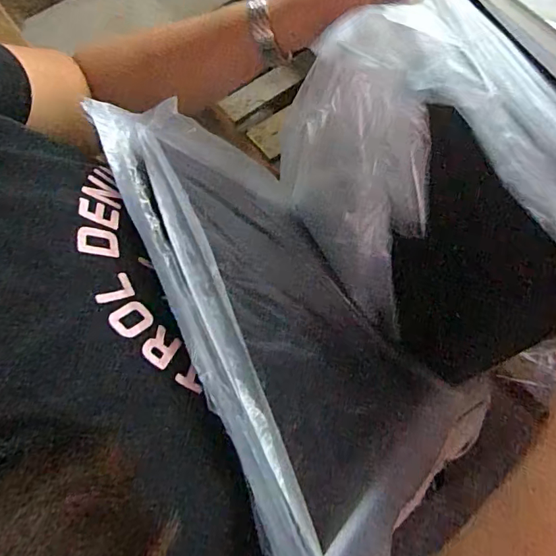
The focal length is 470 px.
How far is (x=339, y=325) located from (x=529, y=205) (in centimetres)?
24.9

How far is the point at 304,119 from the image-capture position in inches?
17.47

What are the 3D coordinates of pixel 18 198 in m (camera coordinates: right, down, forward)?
(-0.135, -0.046, 0.251)

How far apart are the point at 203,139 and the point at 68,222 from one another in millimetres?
127

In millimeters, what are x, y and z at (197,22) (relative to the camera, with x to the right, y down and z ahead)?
(-66, -213, 354)

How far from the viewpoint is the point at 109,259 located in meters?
0.28

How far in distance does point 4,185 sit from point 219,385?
151mm

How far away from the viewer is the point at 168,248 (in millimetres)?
275

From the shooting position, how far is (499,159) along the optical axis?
27.3cm

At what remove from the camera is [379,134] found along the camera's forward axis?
0.40m

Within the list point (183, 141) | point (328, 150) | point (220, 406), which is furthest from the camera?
point (328, 150)

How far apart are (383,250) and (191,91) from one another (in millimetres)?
240

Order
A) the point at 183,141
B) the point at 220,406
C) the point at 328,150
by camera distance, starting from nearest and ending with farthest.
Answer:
1. the point at 220,406
2. the point at 183,141
3. the point at 328,150

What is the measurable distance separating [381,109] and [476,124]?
12.8 cm

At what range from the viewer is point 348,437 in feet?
1.52

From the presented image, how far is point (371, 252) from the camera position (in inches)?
18.11

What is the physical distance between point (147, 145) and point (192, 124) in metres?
0.05

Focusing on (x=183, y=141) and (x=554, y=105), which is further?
(x=183, y=141)

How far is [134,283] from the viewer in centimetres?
28.5

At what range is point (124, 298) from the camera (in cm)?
27.5

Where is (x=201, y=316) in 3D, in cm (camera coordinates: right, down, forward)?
(-3.9, 1.5, 26.5)

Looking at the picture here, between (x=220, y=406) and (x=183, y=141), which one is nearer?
(x=220, y=406)
